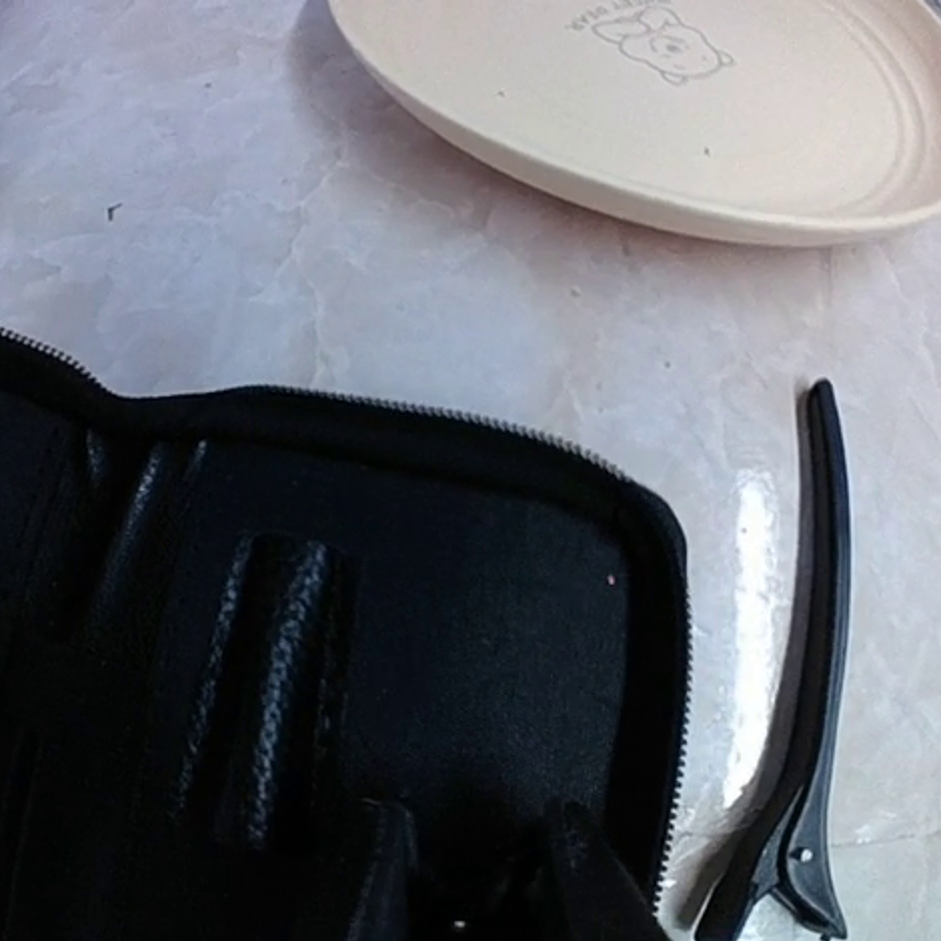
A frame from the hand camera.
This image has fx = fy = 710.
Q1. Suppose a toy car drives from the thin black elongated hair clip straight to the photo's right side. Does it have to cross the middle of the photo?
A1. No.

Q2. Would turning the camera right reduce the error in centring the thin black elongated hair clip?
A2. Yes.

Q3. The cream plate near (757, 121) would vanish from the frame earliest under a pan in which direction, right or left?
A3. Left.

